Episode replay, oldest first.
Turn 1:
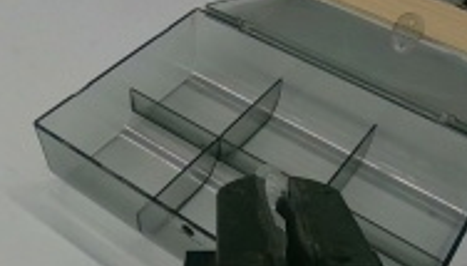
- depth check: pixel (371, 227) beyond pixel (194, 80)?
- No.
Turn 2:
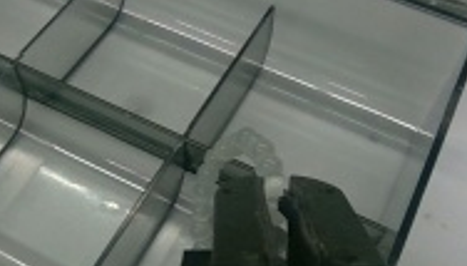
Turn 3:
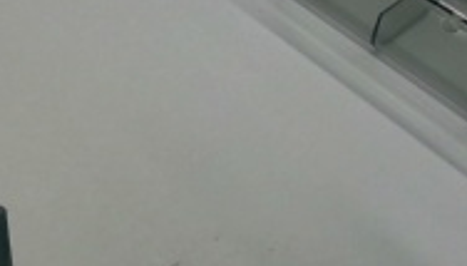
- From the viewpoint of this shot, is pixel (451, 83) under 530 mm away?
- Yes.
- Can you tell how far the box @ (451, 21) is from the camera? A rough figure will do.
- Along the camera's viewing axis, the box @ (451, 21) is 208 mm out.
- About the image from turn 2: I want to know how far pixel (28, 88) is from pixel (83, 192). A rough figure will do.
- The 3D distance between pixel (28, 88) and pixel (83, 192) comes to 38 mm.
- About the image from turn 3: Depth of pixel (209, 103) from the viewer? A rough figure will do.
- Relative to the camera, pixel (209, 103) sits at a depth of 235 mm.
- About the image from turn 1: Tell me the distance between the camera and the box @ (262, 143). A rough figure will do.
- The distance between the lens and the box @ (262, 143) is 306 mm.
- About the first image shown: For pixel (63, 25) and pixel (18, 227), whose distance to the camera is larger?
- Comparing pixel (18, 227) and pixel (63, 25), the more distant object is pixel (63, 25).
